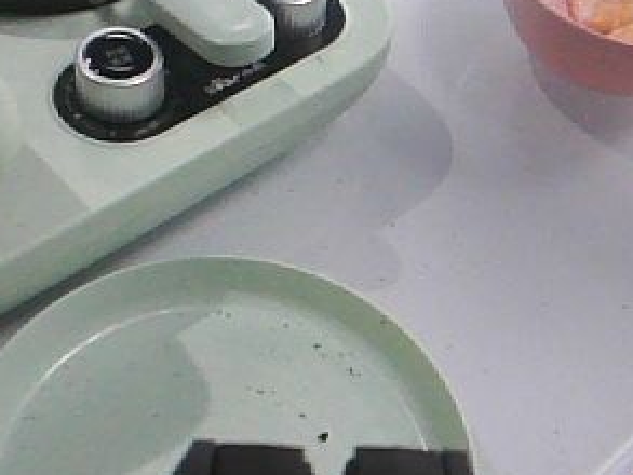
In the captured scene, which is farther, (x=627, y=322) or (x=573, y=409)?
(x=627, y=322)

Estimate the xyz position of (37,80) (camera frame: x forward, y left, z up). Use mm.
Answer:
(421, 109, 61)

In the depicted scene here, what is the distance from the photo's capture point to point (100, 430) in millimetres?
391

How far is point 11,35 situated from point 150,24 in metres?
0.056

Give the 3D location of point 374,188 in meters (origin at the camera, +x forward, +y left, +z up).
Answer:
(0.487, -0.027, 0.022)

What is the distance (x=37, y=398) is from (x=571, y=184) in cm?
26.2

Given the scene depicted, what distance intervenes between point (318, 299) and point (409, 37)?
0.186 meters

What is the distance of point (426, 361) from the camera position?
0.407m

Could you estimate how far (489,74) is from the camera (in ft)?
1.778

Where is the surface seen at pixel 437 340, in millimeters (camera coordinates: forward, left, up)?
(439, -50, -43)

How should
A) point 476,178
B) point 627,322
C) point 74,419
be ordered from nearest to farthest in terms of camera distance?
point 74,419 < point 627,322 < point 476,178

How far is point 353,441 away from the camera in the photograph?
0.401m

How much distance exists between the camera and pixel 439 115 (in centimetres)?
52.1

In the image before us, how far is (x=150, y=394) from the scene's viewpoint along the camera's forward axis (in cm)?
40.3

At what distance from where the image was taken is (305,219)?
1.544 ft

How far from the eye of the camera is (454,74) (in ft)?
1.770

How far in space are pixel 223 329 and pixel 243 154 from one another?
71 millimetres

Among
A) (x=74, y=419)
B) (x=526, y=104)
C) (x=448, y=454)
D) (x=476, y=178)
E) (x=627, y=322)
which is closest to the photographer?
(x=448, y=454)

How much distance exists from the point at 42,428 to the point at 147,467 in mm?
42

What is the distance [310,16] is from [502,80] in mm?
137

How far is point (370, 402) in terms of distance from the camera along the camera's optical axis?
0.411 metres

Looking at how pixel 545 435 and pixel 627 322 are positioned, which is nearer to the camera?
pixel 545 435

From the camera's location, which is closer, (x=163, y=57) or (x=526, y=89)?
(x=163, y=57)
